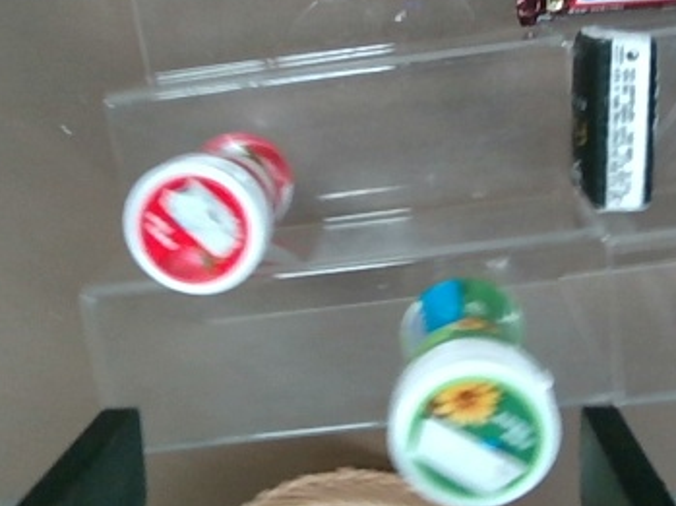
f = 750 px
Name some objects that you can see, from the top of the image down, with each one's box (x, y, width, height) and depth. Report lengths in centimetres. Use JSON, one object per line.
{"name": "black small box", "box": [571, 27, 86, 184], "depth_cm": 31.1}
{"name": "white red-label container", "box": [122, 132, 170, 163], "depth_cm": 29.5}

